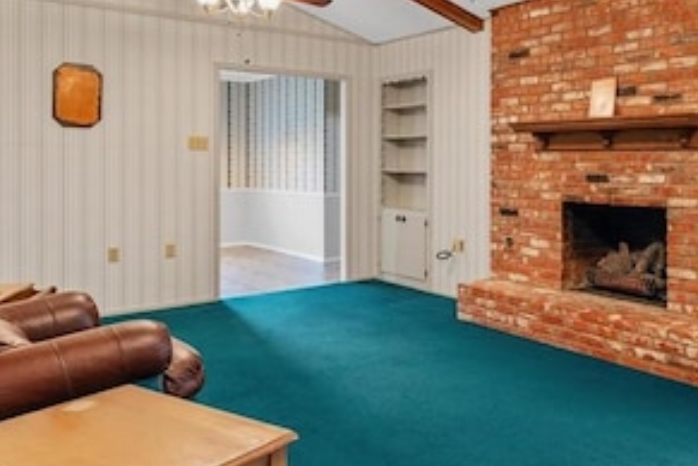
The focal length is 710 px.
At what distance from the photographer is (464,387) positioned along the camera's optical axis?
396cm

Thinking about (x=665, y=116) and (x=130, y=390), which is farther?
(x=665, y=116)

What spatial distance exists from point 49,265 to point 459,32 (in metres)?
3.73

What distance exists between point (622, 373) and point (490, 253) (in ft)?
6.57

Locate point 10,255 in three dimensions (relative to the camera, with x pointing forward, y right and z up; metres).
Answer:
(6.01, -2.39, -0.12)

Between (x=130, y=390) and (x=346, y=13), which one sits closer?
(x=130, y=390)

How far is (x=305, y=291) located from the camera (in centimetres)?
696

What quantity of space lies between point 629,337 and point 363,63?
4.32m

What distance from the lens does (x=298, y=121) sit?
30.7 ft

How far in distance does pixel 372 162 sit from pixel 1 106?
317 centimetres

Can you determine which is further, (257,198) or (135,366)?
(257,198)

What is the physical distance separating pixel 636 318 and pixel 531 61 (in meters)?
2.19

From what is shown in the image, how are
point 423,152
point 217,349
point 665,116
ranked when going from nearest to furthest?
point 665,116, point 217,349, point 423,152

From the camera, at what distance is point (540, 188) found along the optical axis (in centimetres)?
522

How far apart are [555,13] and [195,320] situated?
143 inches

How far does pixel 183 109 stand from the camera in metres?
6.54

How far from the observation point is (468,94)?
6.10 meters

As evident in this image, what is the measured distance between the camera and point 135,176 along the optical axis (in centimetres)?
641

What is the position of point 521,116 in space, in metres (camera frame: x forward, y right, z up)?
(5.40, 1.35, 0.91)

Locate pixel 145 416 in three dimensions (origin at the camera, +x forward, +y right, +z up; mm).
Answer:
(2160, -518, -482)

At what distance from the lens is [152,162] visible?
6.46 meters

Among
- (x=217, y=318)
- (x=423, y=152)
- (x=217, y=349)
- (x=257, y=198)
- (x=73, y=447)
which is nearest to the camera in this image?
(x=73, y=447)

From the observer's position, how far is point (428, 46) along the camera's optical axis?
259 inches
